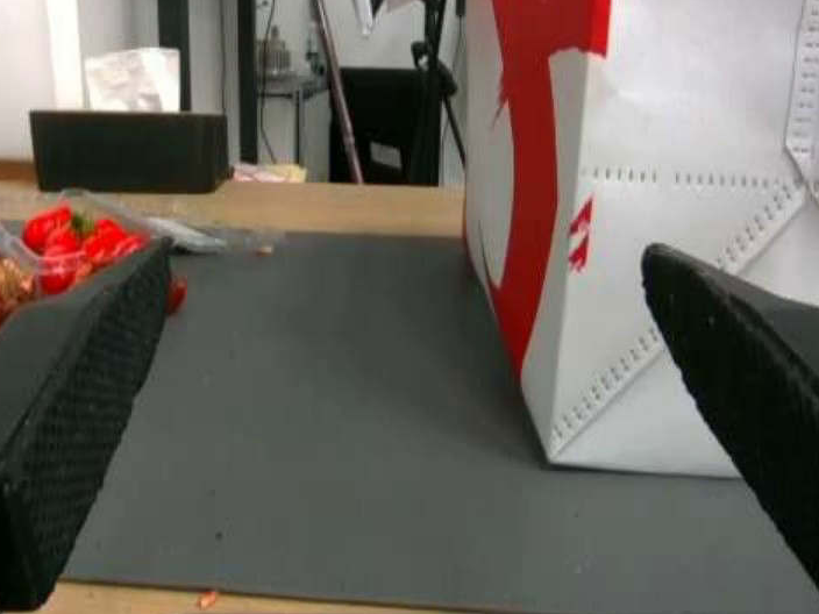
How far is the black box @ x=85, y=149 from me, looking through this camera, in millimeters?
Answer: 738 millimeters
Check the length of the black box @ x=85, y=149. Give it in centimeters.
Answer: 25.1 centimeters
